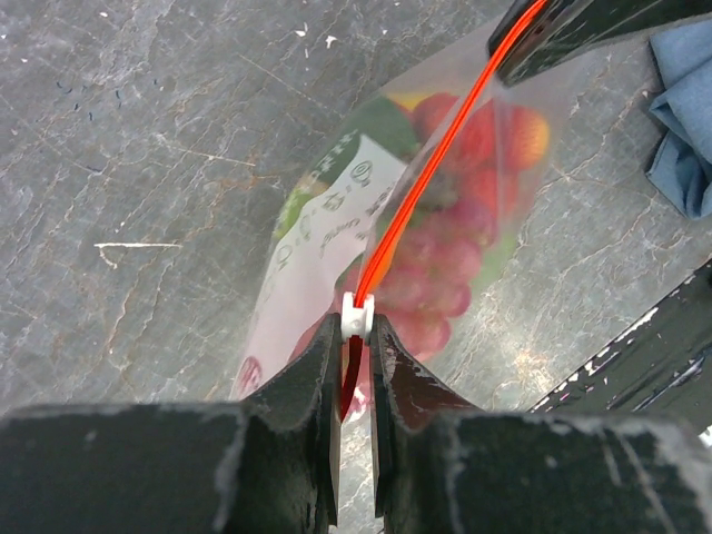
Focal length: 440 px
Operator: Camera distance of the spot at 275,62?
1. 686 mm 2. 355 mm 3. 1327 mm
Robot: 2. 355 mm
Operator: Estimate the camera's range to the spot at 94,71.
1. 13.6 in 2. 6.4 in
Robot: 1. 13.6 in
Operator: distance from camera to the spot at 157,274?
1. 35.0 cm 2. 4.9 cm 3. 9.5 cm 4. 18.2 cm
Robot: 1. 35.0 cm
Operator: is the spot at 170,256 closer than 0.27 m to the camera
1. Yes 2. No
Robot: 2. No
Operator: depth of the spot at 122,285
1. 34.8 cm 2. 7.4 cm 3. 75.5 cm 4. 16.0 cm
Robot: 1. 34.8 cm
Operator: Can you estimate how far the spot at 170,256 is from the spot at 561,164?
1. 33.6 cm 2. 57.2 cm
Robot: 1. 33.6 cm
